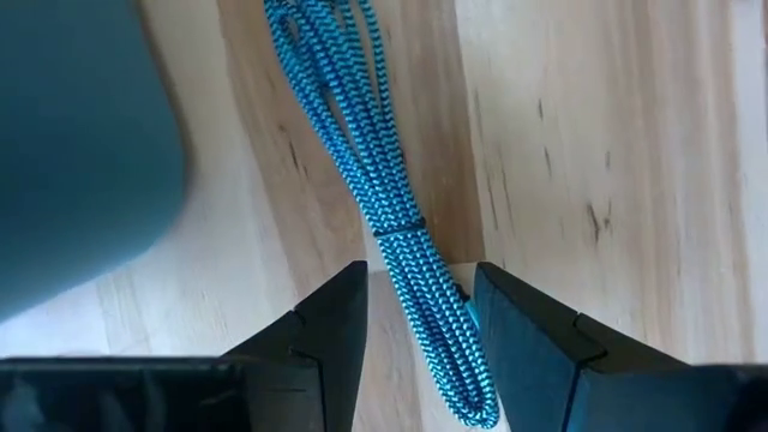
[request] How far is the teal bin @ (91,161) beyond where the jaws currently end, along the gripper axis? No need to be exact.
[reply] The axial distance from the jaws to the teal bin is 10 millimetres.
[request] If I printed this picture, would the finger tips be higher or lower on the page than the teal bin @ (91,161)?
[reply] In the picture, the finger tips appear lower than the teal bin @ (91,161).
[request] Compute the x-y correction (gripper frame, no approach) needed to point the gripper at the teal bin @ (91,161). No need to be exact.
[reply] To line the gripper up with the teal bin @ (91,161) in its own frame, it should move 93 millimetres to the left and 34 millimetres up.
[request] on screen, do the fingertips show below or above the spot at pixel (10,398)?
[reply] In the picture, the fingertips are above the spot at pixel (10,398).
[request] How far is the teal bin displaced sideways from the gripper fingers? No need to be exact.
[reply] The side offset from the fingertips to the teal bin works out to 93 millimetres to the left.
